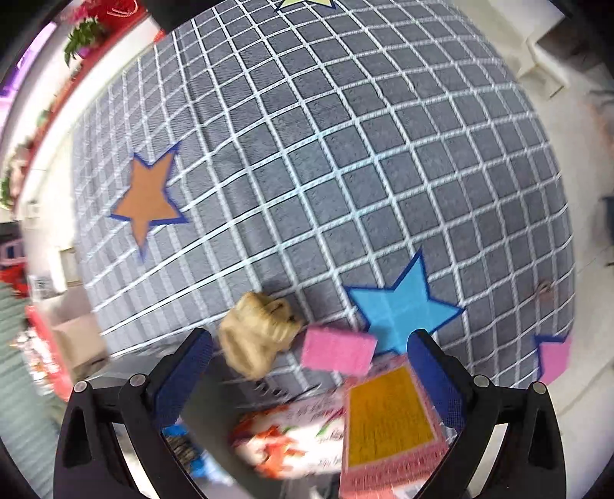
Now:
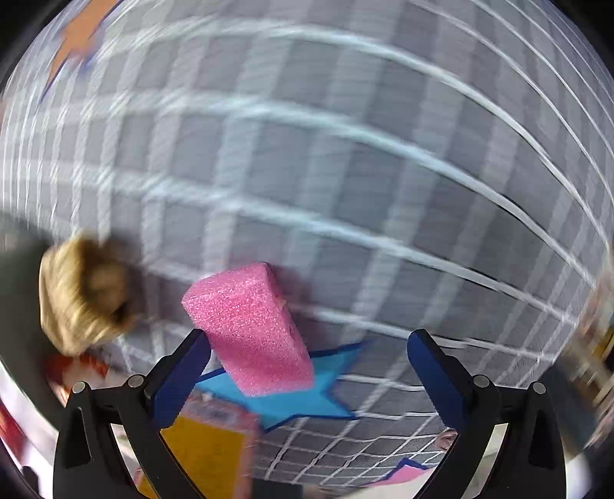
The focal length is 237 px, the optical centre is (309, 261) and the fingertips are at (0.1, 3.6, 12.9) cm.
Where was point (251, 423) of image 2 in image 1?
[404, 358]
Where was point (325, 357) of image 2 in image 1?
[409, 274]
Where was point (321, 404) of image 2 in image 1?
[434, 311]
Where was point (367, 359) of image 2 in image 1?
[431, 259]
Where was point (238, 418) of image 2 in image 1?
[394, 362]
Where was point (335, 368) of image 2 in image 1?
[421, 276]
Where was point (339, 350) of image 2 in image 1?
[411, 265]
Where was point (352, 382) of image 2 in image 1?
[437, 280]
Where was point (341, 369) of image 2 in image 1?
[424, 275]
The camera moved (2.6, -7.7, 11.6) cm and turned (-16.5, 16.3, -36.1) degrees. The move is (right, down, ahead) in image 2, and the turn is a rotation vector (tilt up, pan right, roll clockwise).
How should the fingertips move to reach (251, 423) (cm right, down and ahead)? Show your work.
Match in image 1: (404, 358)
Lens distortion: too large to triangulate
Depth by eye ≈ 17.1 cm
Right of the camera ≈ -5.2 cm
Down from the camera ≈ 14.5 cm
From the fingertips = (right, down, depth) - fingertips = (-5.2, 14.5, 17.1) - (0.1, 3.6, 12.9) = (-5.3, 10.9, 4.2) cm
Between the fingers? no
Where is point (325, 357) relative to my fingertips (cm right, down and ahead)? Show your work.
Match in image 1: (409, 274)
Lens distortion: small
With the camera's turn undone = (409, 274) rotated by (16.5, -16.3, 36.1) degrees = (335, 243)
Shift in y = 243 - 357 = -114 px
Pixels from centre = 243 - 261 = -18 px
Depth = (focal length · move down - pixels from centre · move ahead) / shift = (237 · (-7.7) - (-18) · 11.6) / (-114) = (-1824.9 - (-208.8)) / (-114) = -1616.1 / (-114) = 14.2 cm
Right of the camera ≈ 1.0 cm
Down from the camera ≈ 6.1 cm
From the fingertips = (right, down, depth) - fingertips = (1.0, 6.1, 14.2) - (0.1, 3.6, 12.9) = (0.9, 2.5, 1.3) cm
Between the fingers? no
